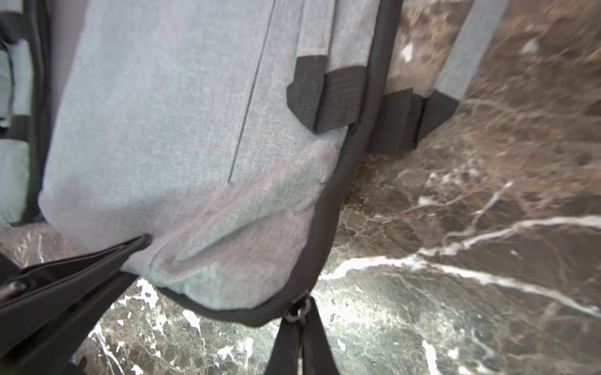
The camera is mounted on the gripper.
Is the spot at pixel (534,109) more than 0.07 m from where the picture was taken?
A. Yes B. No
A
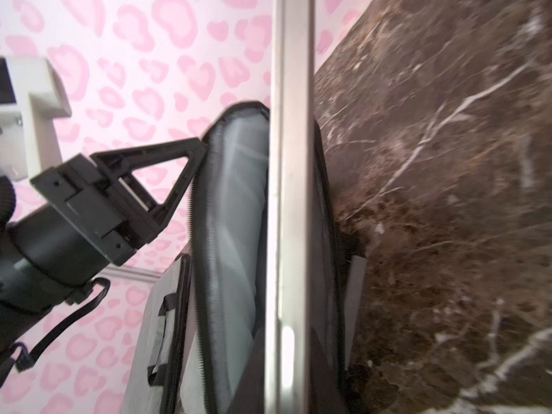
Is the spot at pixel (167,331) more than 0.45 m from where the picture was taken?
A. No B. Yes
B
